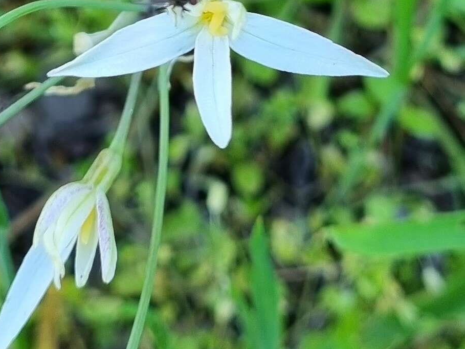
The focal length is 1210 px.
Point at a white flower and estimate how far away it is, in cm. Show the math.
Location: (215, 35)
Endpoints: (50, 70), (387, 73)
Size in pixels = sqrt((387 - 50)^2 + (73 - 70)^2) = 337 px
True size ≈ 2.8 cm
Distance from the camera = focal length * true size / size in pixels = 1210 * 2.8 / 337 = 10.1 cm
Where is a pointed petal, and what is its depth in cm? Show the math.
Location: (298, 50)
Endpoints: (240, 35), (387, 74)
Size in pixels = sqrt((387 - 240)^2 + (74 - 35)^2) = 152 px
True size ≈ 1.3 cm
Distance from the camera = focal length * true size / size in pixels = 1210 * 1.3 / 152 = 10.3 cm
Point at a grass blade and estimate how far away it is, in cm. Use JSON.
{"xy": [264, 318], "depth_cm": 12.7}
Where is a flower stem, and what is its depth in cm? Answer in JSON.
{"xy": [154, 237], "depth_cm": 10.5}
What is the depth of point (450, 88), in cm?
16.9
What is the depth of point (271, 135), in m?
0.170
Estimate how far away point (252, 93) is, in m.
0.170
